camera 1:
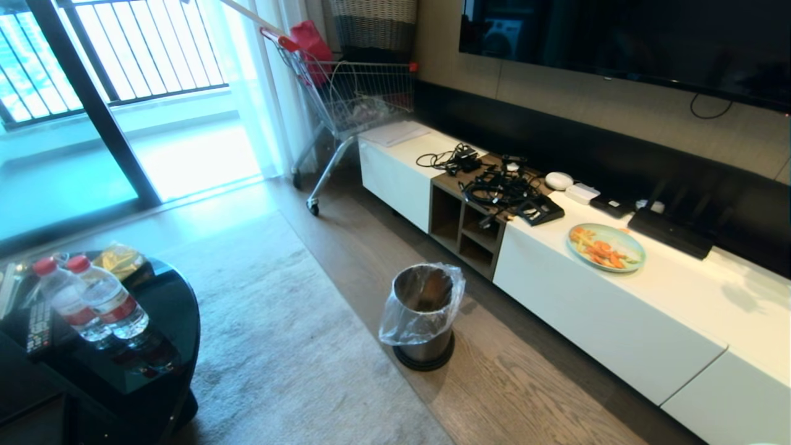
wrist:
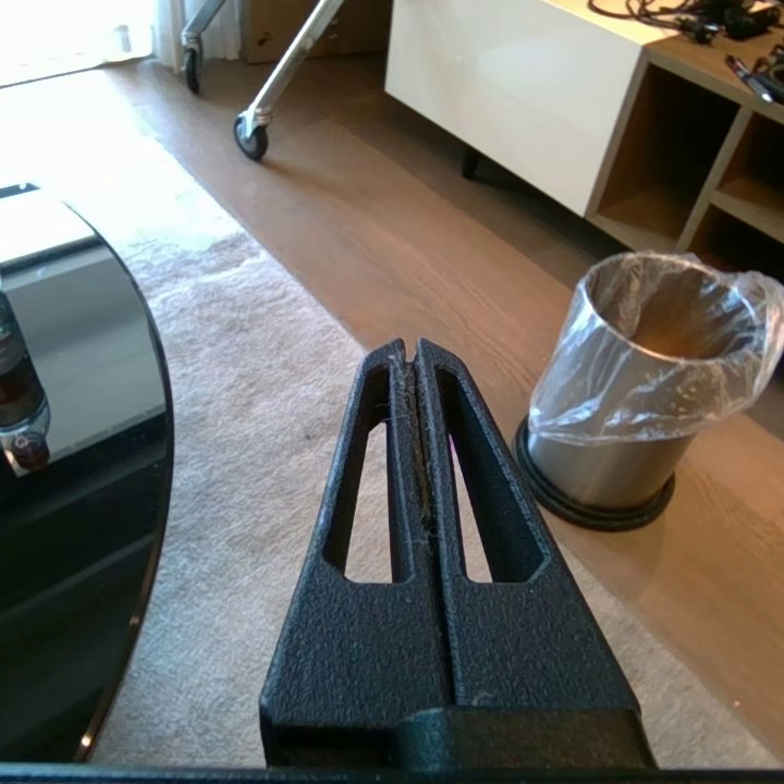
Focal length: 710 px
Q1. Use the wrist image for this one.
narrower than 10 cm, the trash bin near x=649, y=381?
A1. no

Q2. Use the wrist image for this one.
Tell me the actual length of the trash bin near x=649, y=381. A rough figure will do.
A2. approximately 37 cm

